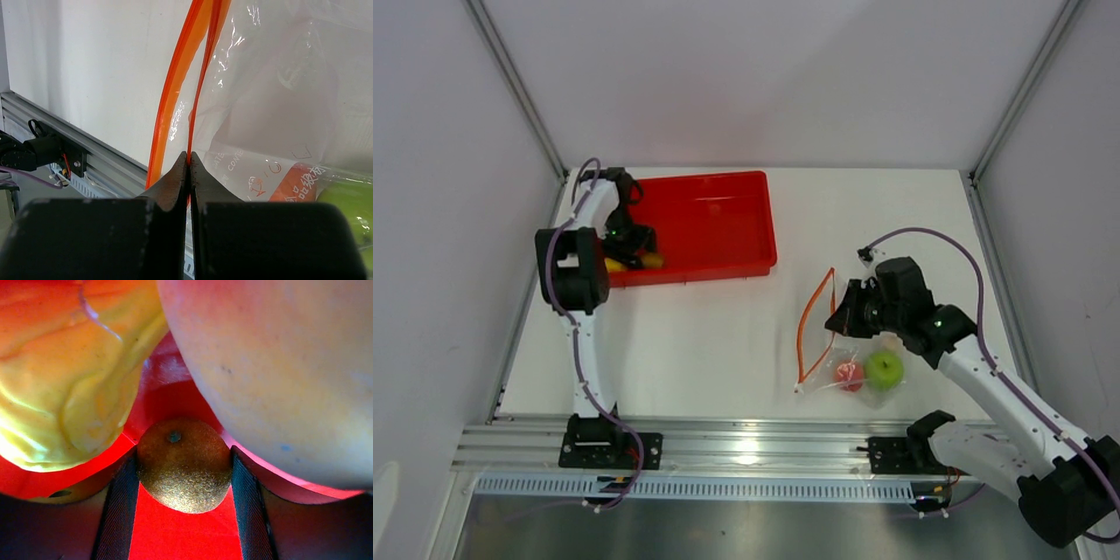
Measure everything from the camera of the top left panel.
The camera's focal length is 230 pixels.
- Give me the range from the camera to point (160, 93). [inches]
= 14.2
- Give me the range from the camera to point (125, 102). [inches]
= 16.0
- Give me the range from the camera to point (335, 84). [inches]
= 9.2
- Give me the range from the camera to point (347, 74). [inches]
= 9.0
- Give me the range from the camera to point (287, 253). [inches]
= 1.4
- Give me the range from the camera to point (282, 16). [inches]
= 9.6
